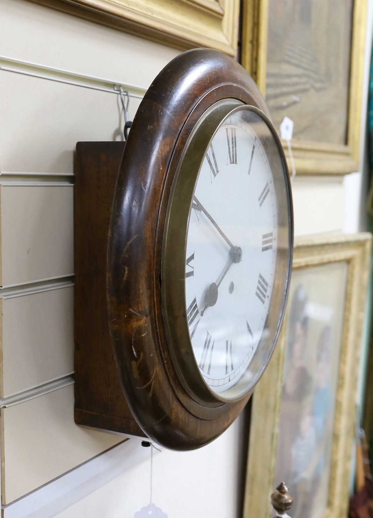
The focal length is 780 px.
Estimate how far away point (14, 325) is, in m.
0.74
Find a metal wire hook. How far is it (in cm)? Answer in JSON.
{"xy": [125, 110], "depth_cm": 83.6}
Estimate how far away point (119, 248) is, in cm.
65.2
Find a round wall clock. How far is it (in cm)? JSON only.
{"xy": [197, 251], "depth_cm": 72.2}
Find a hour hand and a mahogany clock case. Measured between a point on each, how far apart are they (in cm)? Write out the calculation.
Hour hand: pixel (216, 285), depth: about 76.2 cm
Mahogany clock case: pixel (142, 260), depth: about 65.9 cm
Offset across the image: about 7.0 cm
Depth offset = 76.2 - 65.9 = 10.3 cm
Straight-line distance = sqrt(offset across the image^2 + depth offset^2) = sqrt(7.0^2 + 10.3^2) = 12.5 cm
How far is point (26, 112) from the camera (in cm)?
73.4
